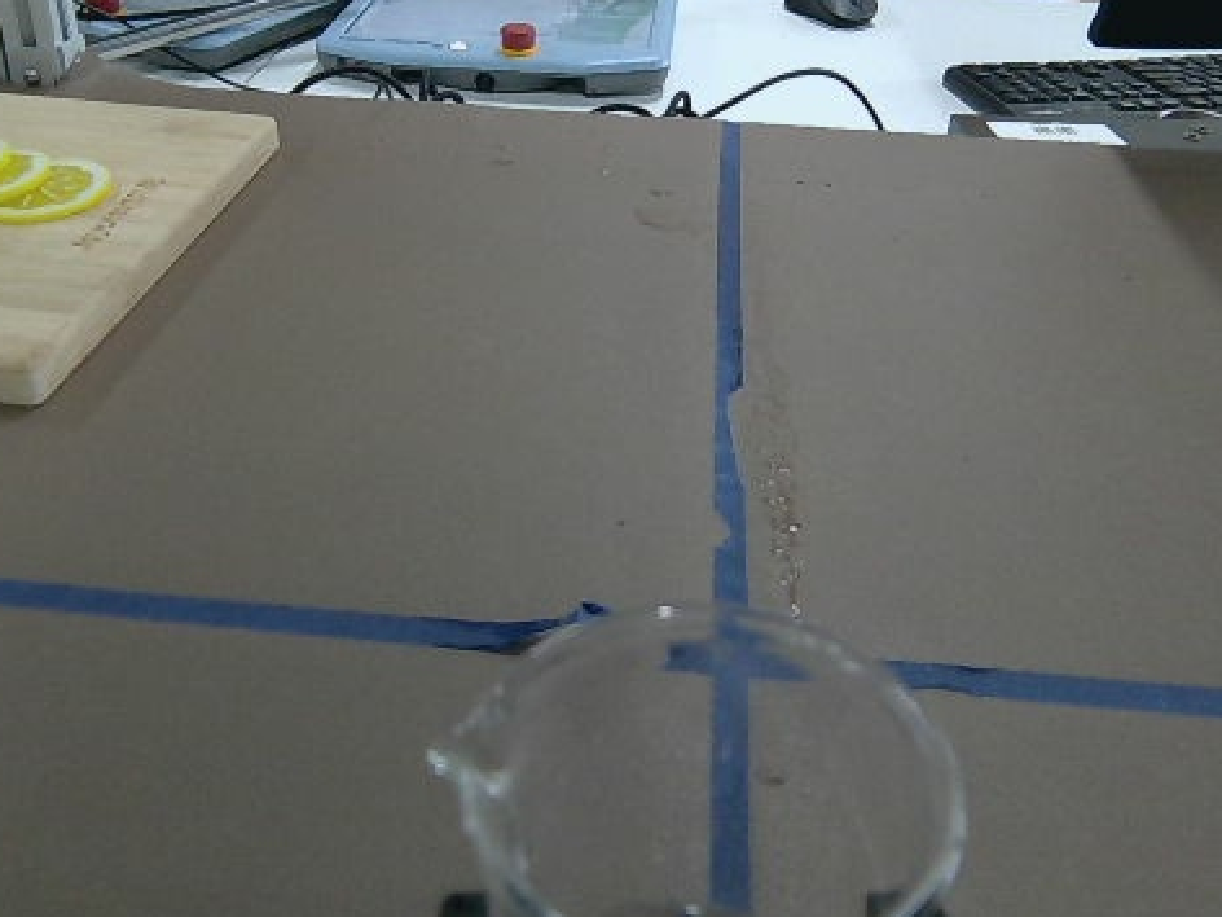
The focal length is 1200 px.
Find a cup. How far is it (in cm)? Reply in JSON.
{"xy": [702, 770], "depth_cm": 28.6}
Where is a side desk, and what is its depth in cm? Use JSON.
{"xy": [933, 29], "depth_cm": 118.0}
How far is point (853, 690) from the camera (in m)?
0.312
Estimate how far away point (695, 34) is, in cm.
113.6
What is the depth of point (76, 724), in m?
0.300
